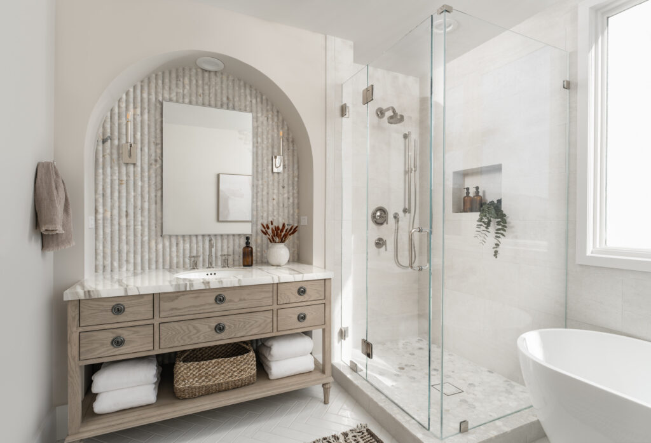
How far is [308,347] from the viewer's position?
2236 mm

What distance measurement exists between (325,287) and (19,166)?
1685 millimetres

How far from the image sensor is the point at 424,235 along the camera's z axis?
5.79 ft

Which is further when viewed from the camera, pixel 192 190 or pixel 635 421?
pixel 192 190

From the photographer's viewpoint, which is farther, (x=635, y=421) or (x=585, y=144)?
(x=585, y=144)

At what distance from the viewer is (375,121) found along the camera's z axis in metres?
2.24

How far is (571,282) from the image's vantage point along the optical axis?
213cm

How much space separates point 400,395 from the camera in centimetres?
199

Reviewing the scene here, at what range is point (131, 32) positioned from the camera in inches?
79.7

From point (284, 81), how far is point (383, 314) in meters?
1.80

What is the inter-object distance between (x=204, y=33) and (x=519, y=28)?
7.19 feet

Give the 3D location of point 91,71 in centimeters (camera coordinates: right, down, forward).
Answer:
(-136, -87, 194)

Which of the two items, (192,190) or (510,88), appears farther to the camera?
(192,190)

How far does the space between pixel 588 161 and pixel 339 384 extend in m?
2.21

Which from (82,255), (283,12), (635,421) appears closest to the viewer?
(635,421)

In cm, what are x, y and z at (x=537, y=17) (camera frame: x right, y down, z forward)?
(144, -139, 227)

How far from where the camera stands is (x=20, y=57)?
1460 millimetres

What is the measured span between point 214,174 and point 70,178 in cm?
86

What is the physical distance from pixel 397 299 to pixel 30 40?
2.33 metres

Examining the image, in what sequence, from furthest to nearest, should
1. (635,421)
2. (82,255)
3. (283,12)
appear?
1. (283,12)
2. (82,255)
3. (635,421)

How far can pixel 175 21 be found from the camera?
2.12 meters

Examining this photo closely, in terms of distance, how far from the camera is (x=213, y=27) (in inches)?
87.0

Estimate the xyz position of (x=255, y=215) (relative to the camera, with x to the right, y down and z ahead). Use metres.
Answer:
(-0.55, -0.05, 2.62)
